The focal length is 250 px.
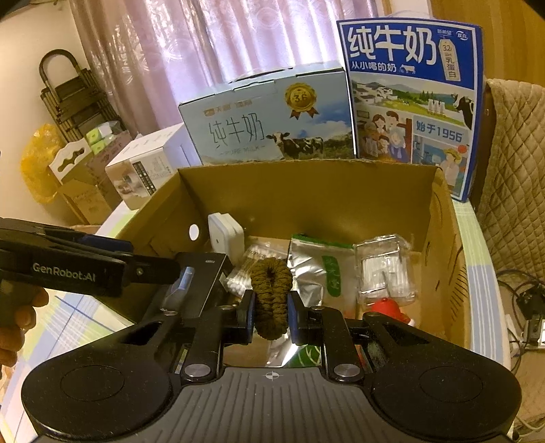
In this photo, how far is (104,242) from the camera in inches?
7.69

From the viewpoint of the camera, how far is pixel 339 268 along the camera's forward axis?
0.273 metres

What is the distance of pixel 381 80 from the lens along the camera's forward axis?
30.9 cm

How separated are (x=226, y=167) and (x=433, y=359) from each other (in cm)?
29.3

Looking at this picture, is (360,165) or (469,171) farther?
(469,171)

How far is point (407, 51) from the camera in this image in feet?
0.800

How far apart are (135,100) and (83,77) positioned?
57.0 cm

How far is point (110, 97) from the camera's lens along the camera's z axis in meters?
1.415

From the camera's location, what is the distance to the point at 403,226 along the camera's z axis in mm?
270

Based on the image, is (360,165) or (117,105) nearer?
(360,165)

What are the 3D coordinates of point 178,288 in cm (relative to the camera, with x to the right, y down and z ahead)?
(-11.3, 6.4, 28.9)

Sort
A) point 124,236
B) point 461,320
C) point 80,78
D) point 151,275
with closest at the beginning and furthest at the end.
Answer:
point 461,320
point 151,275
point 124,236
point 80,78

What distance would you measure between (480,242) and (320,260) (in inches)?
9.40

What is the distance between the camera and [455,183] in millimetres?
316

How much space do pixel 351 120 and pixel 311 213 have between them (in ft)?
0.560

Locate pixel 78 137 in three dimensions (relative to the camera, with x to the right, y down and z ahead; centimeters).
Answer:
(-132.5, -67.3, 127.3)

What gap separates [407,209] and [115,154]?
1319 mm

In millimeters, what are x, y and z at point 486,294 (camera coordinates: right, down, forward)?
(255, 70, 219)

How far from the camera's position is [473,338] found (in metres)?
0.192

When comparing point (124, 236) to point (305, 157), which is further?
point (305, 157)

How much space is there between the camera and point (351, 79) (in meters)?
0.346

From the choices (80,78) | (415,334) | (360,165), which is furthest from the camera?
(80,78)

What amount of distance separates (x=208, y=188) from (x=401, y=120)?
12.17 inches
